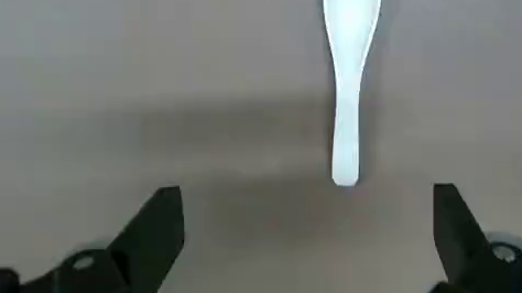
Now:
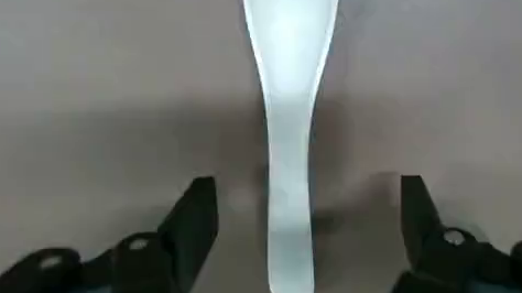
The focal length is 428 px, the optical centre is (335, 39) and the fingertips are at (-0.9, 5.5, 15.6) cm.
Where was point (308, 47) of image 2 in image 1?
[360, 41]
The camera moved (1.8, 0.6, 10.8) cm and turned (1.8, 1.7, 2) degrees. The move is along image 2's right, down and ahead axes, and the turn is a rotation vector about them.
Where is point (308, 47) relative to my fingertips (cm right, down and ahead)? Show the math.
Match in image 1: (360, 41)
Lens distortion: small
Corrected for the turn = (360, 41) rotated by (-1.8, -1.7, -2) degrees = (348, 54)
Shift in x = 348 - 308 = 40 px
Pixels from centre = 348 - 335 = 13 px
Depth = (focal length * move right - pixels from centre * move ahead) / shift = (428 * 1.8 - 13 * 10.8) / 40 = (770.4 - 140.4) / 40 = 630 / 40 = 15.8 cm
Right of the camera = (x - centre x) * depth / focal length = (308 - 335) * 15.8 / 428 = -1.0 cm
Down from the camera = (y - centre y) * depth / focal length = (47 - 39) * 15.8 / 428 = 0.3 cm
From the fingertips = (right, down, depth) - fingertips = (-1.0, 0.3, 15.8) - (-0.9, 5.5, 15.6) = (-0.1, -5.2, 0.2) cm
Would closing now pinch that exact spot? no
